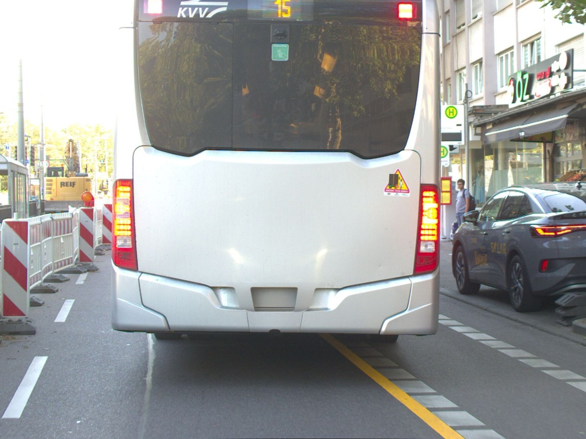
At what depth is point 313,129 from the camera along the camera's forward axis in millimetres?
9206

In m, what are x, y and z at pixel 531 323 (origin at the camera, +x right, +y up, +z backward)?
(2.82, -1.22, -14.79)

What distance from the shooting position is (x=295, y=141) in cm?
917

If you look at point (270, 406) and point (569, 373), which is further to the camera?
point (569, 373)

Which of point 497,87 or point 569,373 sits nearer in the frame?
point 569,373

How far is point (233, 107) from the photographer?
920cm

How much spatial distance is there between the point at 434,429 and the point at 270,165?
7.54 feet

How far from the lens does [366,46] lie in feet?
30.1

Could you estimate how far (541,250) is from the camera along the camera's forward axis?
595 inches

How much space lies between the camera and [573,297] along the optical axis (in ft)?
49.0

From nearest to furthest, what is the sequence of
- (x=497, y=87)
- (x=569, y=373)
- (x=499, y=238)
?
(x=569, y=373) < (x=499, y=238) < (x=497, y=87)

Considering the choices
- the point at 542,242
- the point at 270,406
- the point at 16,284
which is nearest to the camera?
the point at 270,406

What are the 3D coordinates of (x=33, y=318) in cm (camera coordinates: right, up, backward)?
(-275, -104, -1338)

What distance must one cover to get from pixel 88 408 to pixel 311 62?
2960 millimetres

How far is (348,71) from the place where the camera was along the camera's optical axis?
9.20 m

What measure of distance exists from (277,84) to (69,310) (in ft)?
24.8

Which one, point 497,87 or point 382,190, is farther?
point 497,87

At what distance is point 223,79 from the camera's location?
9.20 m

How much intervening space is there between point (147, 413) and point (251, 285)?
121cm

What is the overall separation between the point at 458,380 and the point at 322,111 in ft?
8.86

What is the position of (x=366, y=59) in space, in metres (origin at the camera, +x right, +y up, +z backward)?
(0.54, 1.17, -9.20)

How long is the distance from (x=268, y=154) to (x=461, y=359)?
3.53 meters

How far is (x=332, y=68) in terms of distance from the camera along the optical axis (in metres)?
9.21
